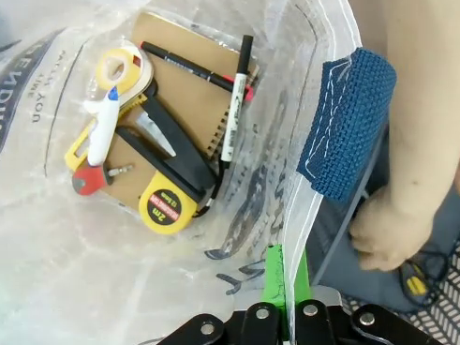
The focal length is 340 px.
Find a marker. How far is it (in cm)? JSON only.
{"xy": [247, 40], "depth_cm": 25.5}
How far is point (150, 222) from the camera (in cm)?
29.6
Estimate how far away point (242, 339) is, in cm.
9.2
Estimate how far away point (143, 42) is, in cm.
26.9
